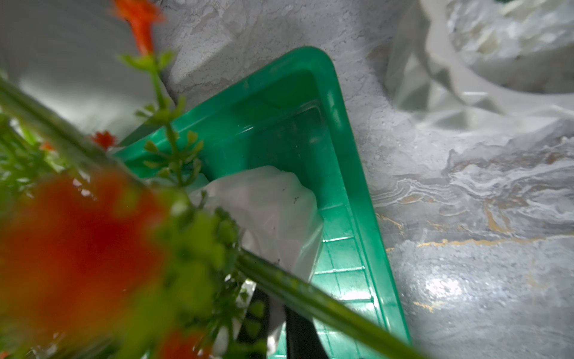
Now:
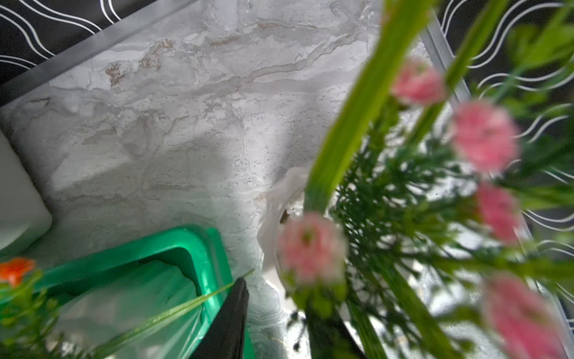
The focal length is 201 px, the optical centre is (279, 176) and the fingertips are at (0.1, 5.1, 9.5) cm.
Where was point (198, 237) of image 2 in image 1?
[322, 53]
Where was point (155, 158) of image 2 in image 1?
[255, 32]
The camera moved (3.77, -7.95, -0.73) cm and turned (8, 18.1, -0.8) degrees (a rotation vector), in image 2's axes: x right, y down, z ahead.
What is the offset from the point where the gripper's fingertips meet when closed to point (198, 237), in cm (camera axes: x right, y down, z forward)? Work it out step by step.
Same point in image 1: (322, 53)
Lens distortion: small
With the camera's turn undone = (322, 53) rotated by (-8, -18.1, 0.8) degrees = (258, 91)
Shift in y = 91 - 237 = -146 px
Pixels from centre = 91 - 176 = -85 px
Depth = (focal length * move down - pixels from centre * move ahead) / shift = (201 * (-7.95) - (-85) * (-0.73)) / (-146) = (-1597.95 - 62.05) / (-146) = -1660 / (-146) = 11.4 cm
Right of the camera ~ -4.6 cm
Down from the camera ~ 3.3 cm
From the fingertips = (right, down, depth) - fingertips = (-4.6, 3.3, 11.4) - (0.1, 5.1, 9.5) = (-4.7, -1.8, 1.9) cm
Between the fingers? no
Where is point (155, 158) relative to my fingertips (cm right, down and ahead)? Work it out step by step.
Same point in image 1: (255, 32)
Lens distortion: small, but non-square pixels can throw off triangulation
Depth ~ 18.6 cm
Right of the camera ~ -11.5 cm
Down from the camera ~ -1.5 cm
From the fingertips = (right, down, depth) - fingertips = (-11.5, -1.5, 18.6) - (0.1, 5.1, 9.5) = (-11.6, -6.6, 9.1) cm
Between the fingers? no
